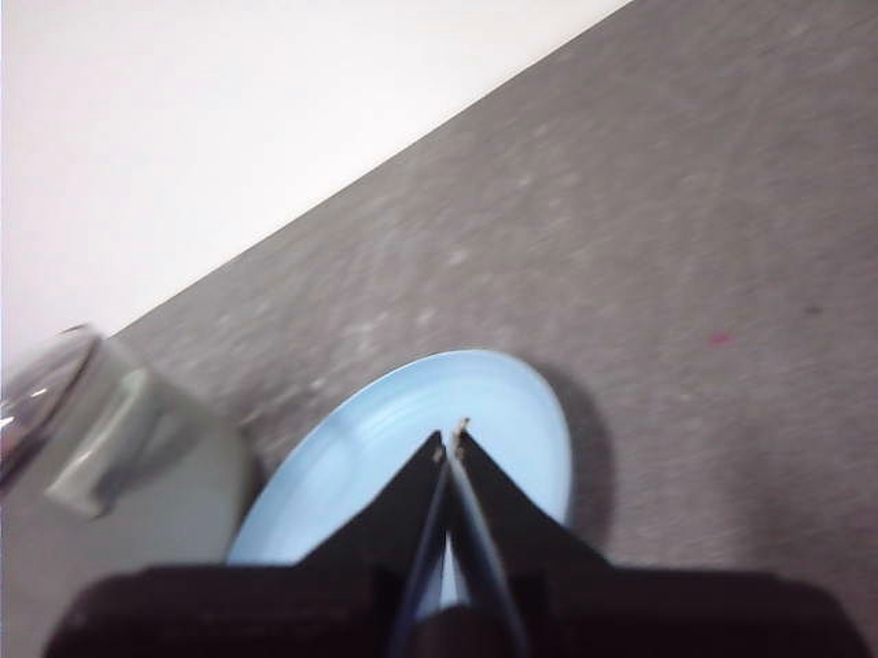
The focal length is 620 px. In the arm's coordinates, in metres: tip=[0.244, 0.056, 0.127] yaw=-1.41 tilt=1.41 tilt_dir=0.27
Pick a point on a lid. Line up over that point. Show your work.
Lid: at (37, 383)
Where the gripper would land: below the image
Gap right in the image ≈ -0.321 m
Gap up in the image ≈ 0.233 m
Image right, in the arm's axes = (cos(yaw), sin(yaw)) = (cos(-1.41), sin(-1.41)) = (0.160, -0.987)
Image up, in the arm's axes = (-sin(yaw), cos(yaw)) = (0.987, 0.160)
Move = gap right × image right + gap up × image up = -0.321 × (0.160, -0.987) + 0.233 × (0.987, 0.160) = (0.179, 0.354) m
Goal = tip + move = (0.244, 0.056) + (0.179, 0.354) = (0.423, 0.410) m
Distance to move = √(0.179² + 0.354²) = 0.397 m
Lined up to begin with (within 0.02 m)? 0.397 ≥ 0.02, so no
